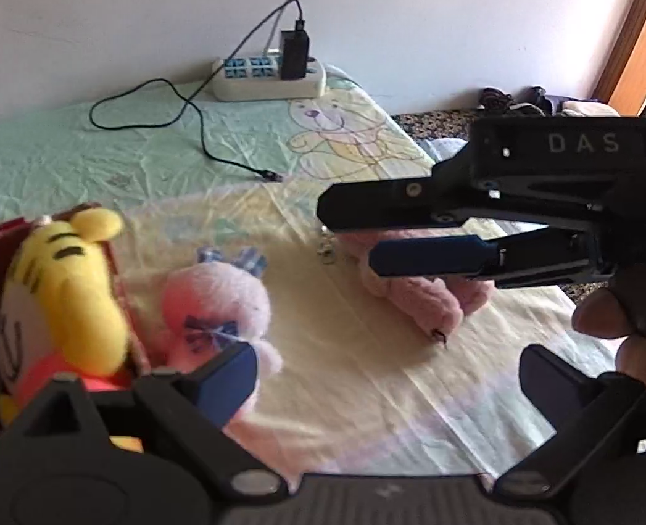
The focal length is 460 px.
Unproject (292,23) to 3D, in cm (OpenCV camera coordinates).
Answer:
(-6.0, -38.0, 66.7)

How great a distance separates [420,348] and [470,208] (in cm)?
26.1

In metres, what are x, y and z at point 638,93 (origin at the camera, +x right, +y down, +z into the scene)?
(1.029, -0.560, 1.183)

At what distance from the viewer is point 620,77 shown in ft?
3.544

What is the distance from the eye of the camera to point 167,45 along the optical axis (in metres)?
0.602

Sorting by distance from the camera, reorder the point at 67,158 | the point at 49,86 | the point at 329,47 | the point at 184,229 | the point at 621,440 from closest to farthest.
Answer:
the point at 621,440 < the point at 184,229 < the point at 67,158 < the point at 49,86 < the point at 329,47

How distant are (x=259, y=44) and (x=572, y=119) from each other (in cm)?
66.5

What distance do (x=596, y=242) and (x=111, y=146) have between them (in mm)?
547

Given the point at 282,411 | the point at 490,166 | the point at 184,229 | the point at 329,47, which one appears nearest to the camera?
the point at 490,166

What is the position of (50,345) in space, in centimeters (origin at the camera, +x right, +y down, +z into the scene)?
(-13.3, 4.1, 19.2)

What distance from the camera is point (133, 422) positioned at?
0.293ft

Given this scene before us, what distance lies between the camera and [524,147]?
0.364 ft

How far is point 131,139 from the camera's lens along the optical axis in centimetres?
53.9

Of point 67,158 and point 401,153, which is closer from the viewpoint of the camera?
point 67,158

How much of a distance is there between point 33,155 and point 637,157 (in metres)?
0.617

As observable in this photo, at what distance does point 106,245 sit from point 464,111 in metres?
0.926

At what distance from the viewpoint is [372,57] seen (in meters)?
0.783

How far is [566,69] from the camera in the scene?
104.1cm

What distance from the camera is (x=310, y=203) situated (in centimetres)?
49.5

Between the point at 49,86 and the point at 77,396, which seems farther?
the point at 49,86

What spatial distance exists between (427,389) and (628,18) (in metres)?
1.288

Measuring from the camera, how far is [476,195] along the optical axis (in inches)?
5.24

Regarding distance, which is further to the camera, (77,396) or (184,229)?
(184,229)
